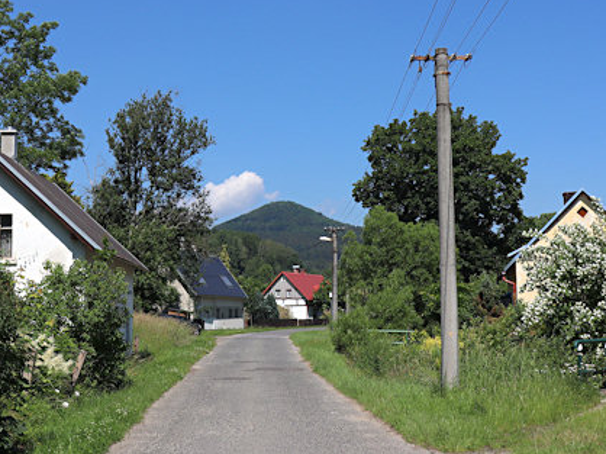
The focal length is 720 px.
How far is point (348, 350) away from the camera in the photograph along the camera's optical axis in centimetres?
2621

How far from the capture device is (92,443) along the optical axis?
9728 millimetres

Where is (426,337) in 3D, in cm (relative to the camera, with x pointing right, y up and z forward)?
(404, -359, 2357)

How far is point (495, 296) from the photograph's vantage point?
4151cm

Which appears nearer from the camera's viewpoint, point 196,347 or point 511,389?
point 511,389

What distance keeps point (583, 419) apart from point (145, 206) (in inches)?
1525

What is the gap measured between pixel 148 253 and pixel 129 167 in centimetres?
758

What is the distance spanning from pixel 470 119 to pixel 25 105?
102 ft

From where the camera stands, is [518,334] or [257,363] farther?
[257,363]

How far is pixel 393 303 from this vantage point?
26157mm

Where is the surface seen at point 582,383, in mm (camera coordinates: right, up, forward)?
(4967, -2783, 12930)

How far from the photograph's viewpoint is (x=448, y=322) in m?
13.9

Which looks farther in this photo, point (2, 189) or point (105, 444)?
point (2, 189)

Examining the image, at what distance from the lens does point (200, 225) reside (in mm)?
46652

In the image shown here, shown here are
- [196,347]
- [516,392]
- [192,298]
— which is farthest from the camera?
[192,298]

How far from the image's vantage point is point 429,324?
1332 inches

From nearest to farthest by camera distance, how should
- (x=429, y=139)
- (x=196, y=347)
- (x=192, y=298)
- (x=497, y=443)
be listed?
(x=497, y=443), (x=196, y=347), (x=429, y=139), (x=192, y=298)

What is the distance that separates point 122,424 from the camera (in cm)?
1164

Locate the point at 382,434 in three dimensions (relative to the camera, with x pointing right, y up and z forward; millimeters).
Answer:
(1206, -3165, 11084)

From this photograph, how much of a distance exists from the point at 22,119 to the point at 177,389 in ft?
92.0

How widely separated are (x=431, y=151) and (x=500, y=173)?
5.20m

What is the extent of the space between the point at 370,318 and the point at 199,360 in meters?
7.09

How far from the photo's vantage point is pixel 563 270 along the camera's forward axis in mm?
16850
